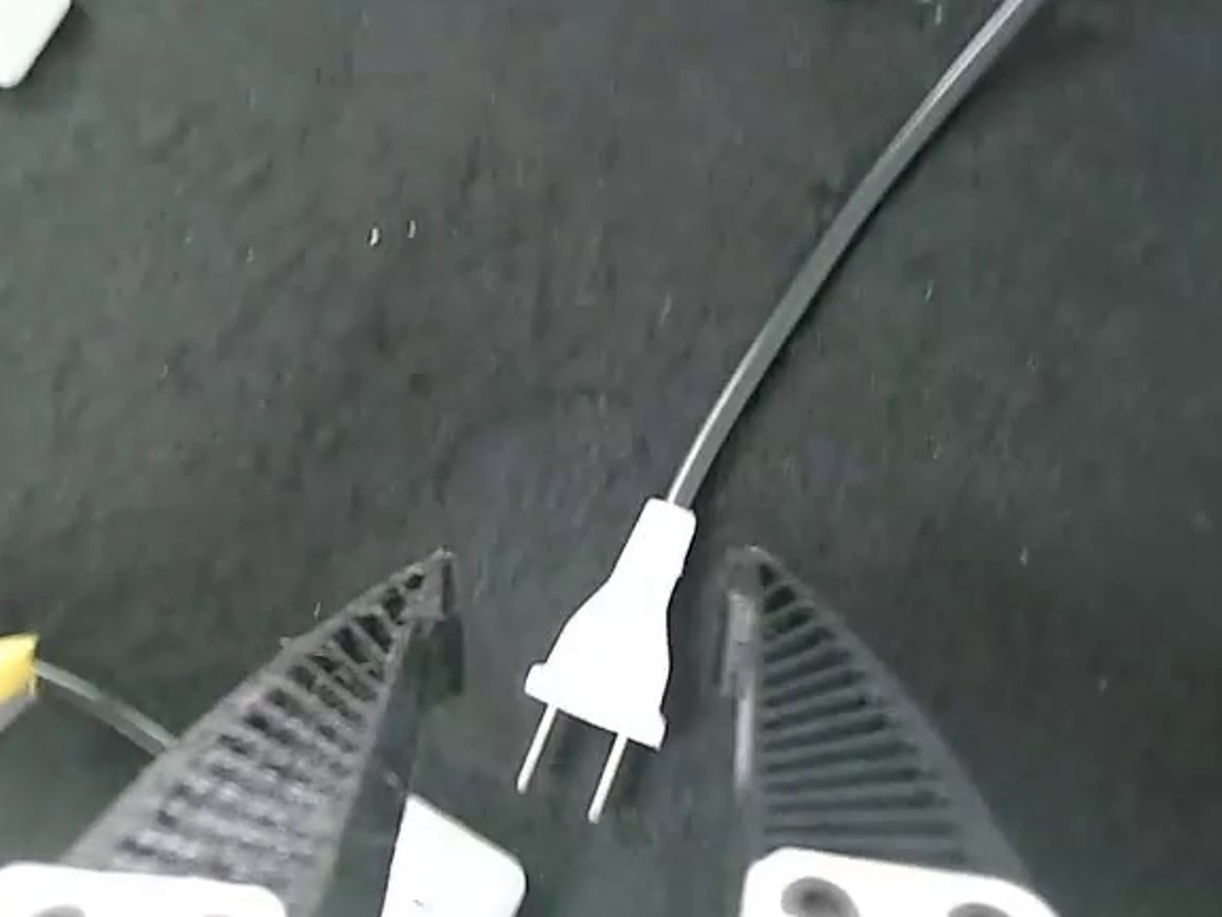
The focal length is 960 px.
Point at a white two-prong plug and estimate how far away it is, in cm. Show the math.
Pixel: (607, 671)
Edge pixels: (554, 649), (669, 666)
Apparent size = sqrt((669 - 554)^2 + (666 - 649)^2) = 116 px
Real size ≈ 2.0 cm
Depth = focal length * real size / apparent size = 960 * 2.0 / 116 = 16.6 cm
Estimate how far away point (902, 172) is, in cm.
18.2
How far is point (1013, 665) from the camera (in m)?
0.16
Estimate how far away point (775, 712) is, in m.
0.10
